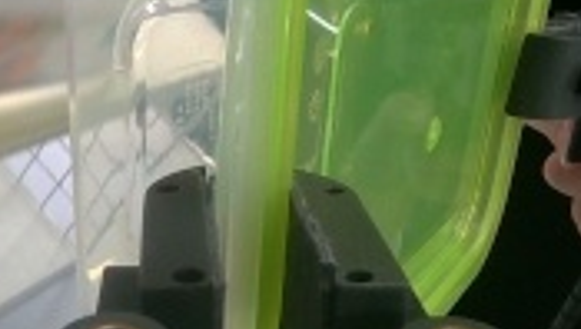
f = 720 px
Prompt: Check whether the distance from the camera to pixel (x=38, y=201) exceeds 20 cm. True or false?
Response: True.

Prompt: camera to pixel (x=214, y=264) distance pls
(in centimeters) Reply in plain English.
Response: From the lens, pixel (x=214, y=264) is about 8.7 cm away.

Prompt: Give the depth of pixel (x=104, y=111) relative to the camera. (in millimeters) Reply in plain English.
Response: The camera sees pixel (x=104, y=111) at a depth of 170 mm.

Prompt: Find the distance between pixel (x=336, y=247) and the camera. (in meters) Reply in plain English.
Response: Pixel (x=336, y=247) appears at a camera distance of 0.091 m.

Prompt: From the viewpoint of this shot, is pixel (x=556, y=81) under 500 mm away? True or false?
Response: True.

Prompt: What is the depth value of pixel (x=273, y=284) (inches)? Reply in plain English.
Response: The distance from the camera to pixel (x=273, y=284) is 4.2 in.

